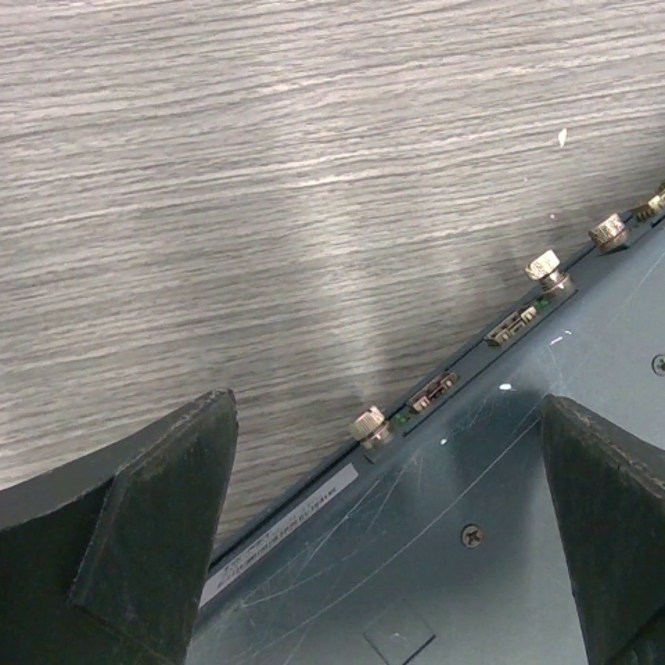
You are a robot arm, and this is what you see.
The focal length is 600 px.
Do you know how far the fingertips are from the port @ (444, 381)?
25mm
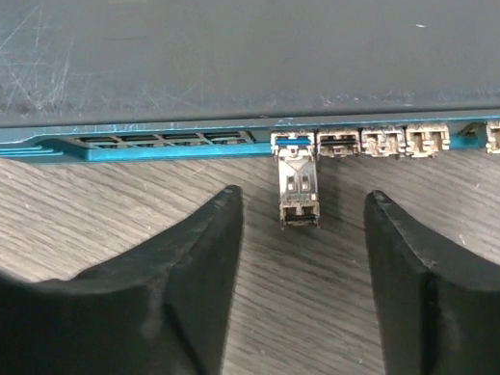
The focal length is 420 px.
Do you know how far the fingertips are from the port @ (428, 136)?
49mm
